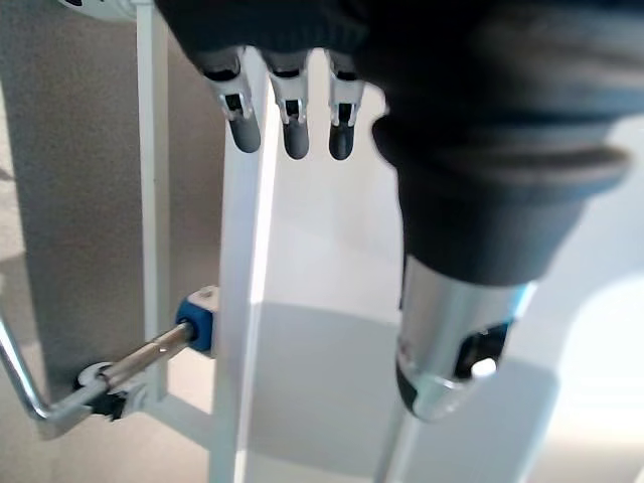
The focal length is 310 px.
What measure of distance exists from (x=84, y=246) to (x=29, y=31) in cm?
30.9

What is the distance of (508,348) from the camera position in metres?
0.158

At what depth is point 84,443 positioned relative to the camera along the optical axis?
0.626 meters

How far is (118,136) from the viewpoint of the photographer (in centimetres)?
53.8

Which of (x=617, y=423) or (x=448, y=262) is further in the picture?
(x=617, y=423)

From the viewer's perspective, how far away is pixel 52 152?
470mm

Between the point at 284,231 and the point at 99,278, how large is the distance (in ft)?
1.734

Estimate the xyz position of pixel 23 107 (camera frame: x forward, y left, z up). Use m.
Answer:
(0.430, 0.421, 0.210)

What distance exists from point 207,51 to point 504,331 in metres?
0.098

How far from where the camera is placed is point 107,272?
0.572 metres

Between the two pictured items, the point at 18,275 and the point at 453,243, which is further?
the point at 18,275

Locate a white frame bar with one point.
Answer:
(240,303)

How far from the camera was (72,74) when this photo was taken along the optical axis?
46.8 cm

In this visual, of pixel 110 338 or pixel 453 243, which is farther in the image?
pixel 110 338

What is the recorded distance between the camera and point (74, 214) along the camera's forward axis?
0.511 m

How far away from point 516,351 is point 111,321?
0.674m

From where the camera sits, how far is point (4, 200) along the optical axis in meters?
0.438

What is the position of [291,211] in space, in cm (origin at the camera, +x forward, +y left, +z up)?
(19.5, 2.3, 2.9)
